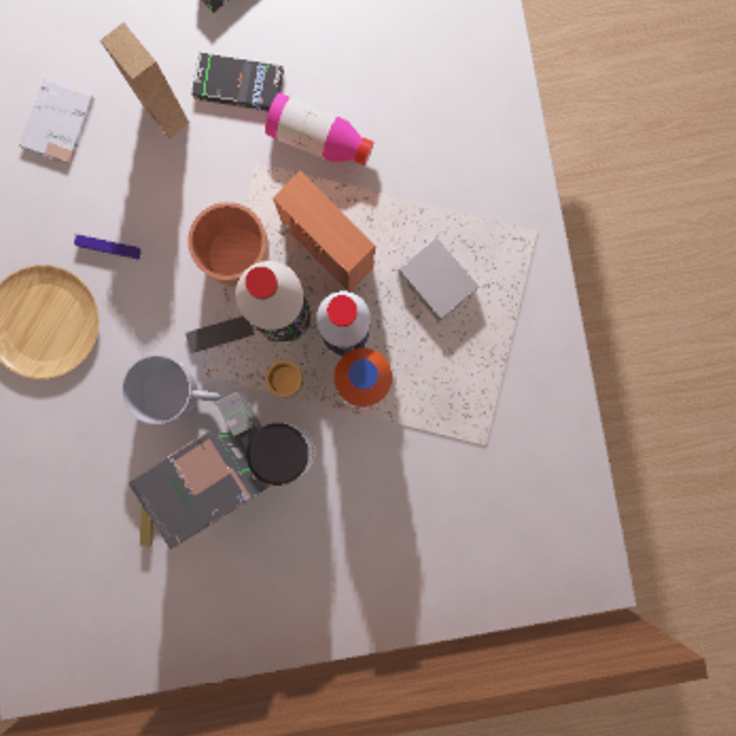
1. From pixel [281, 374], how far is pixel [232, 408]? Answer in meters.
0.09
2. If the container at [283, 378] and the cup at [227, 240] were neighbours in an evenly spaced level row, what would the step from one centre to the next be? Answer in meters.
0.16
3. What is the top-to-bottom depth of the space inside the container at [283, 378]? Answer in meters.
0.04
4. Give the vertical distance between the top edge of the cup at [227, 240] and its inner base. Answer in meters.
0.07
